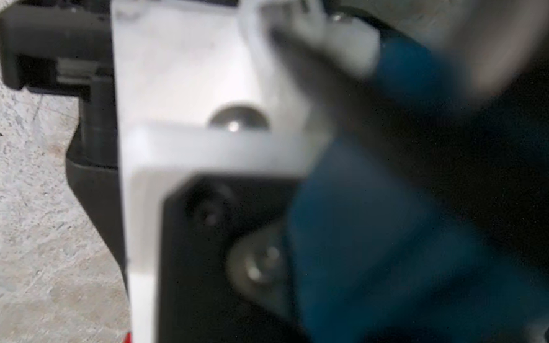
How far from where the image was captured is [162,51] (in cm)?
7.0

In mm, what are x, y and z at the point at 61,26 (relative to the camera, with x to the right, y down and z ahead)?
(-42, -26, 79)

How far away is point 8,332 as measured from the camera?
0.498 feet

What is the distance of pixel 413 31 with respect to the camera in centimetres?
19.2

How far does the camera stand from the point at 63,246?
158 millimetres

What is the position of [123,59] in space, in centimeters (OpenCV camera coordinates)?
(-2.5, -1.7, 6.9)

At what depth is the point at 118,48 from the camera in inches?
2.78

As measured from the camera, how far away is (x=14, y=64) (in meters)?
0.08

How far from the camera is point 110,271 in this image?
6.41 inches

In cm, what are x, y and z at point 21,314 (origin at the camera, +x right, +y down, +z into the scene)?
(-10.6, 5.5, 15.3)

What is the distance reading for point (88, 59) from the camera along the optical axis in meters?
0.08

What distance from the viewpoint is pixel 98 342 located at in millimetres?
162
